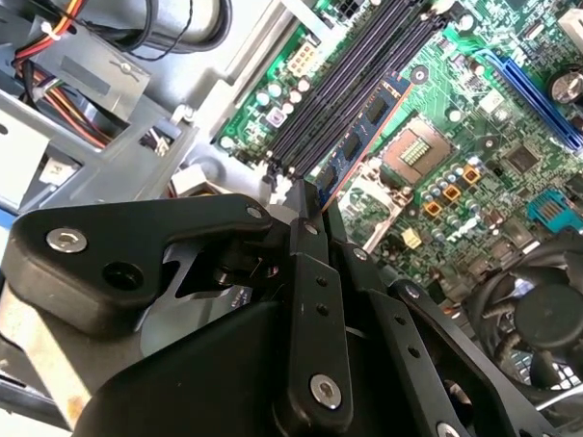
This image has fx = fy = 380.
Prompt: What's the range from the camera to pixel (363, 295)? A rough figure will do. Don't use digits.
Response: ten centimetres

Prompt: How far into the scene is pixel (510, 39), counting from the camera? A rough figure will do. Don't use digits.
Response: twenty-four centimetres

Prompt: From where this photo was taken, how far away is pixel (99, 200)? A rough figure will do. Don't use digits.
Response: seventeen centimetres

